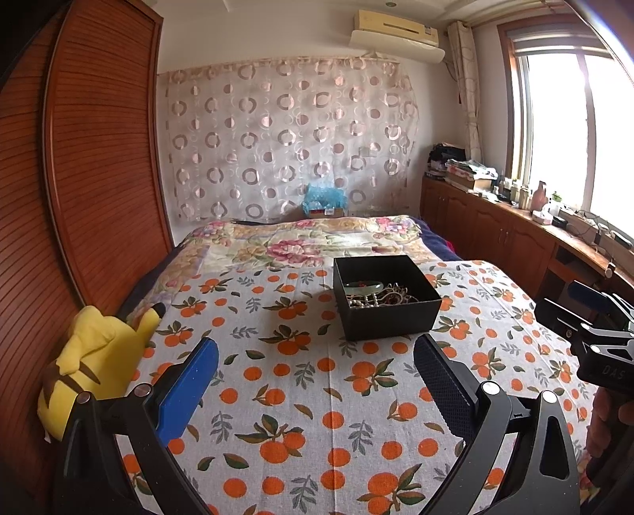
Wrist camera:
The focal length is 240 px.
dist the floral quilt at (301, 241) to the orange-print cloth at (301, 396)?
[A] 3.56 m
[B] 2.41 m
[C] 1.63 m
[D] 1.10 m
-> [D] 1.10 m
depth of the orange-print cloth at (301, 396)
[A] 0.05 m
[B] 0.08 m
[C] 0.24 m
[D] 0.14 m
-> [C] 0.24 m
Which has the lower depth value, the floral quilt at (301, 241) or the spot at (247, 391)?
[A] the spot at (247, 391)
[B] the floral quilt at (301, 241)
-> [A] the spot at (247, 391)
How far from the camera would you say the spot at (508, 182) is?
[A] 0.68 m
[B] 1.37 m
[C] 2.73 m
-> [B] 1.37 m
What's the distance to the spot at (285, 216) from the camera position?
[A] 2.15 m
[B] 3.16 m
[C] 1.46 m
-> [A] 2.15 m
What's the range from the camera to the spot at (278, 197)?
[A] 2.08 m
[B] 0.78 m
[C] 1.27 m
-> [A] 2.08 m
